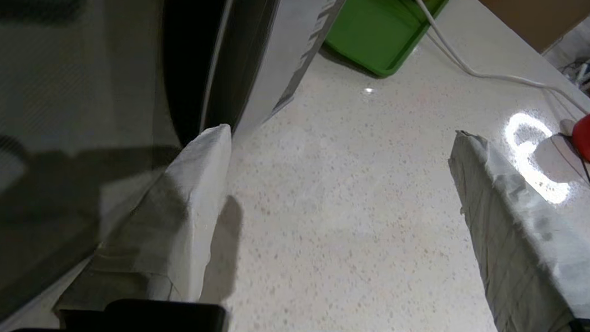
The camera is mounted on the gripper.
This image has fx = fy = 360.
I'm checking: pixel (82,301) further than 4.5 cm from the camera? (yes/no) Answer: yes
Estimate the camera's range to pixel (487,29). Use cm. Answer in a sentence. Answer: Along the camera's viewing axis, pixel (487,29) is 56.3 cm out.
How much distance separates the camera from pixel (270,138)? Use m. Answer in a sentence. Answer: Pixel (270,138) is at a depth of 0.323 m.
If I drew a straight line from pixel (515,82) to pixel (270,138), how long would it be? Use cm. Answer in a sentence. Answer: The actual distance between pixel (515,82) and pixel (270,138) is close to 43.0 cm.
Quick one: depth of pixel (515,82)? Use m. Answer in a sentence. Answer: The estimated depth of pixel (515,82) from the camera is 0.531 m.
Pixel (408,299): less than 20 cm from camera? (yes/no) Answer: no
